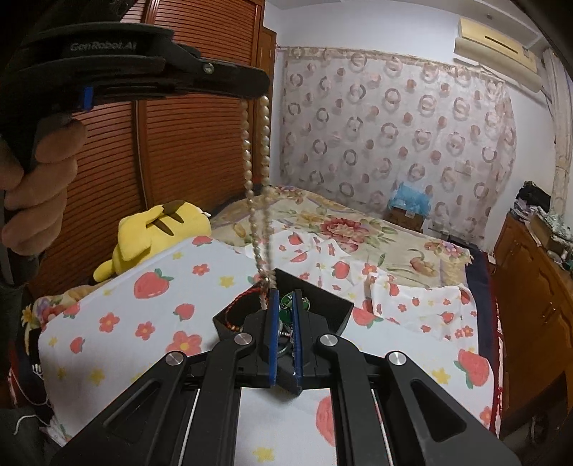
[INFO] pixel column 415, row 191 depth value: 1.676 metres.
[INFO] pixel column 391, row 185 observed depth: 1.796 metres.
[INFO] farther from viewpoint pixel column 378, row 85 vs pixel column 409, row 302: Pixel column 378, row 85.
[INFO] farther target (pixel column 149, row 241, pixel column 187, row 251): Pixel column 149, row 241.
[INFO] distance from camera to pixel column 454, row 115: 1.193 metres.
[INFO] d(pixel column 415, row 191, pixel column 378, row 85): 0.999 metres.
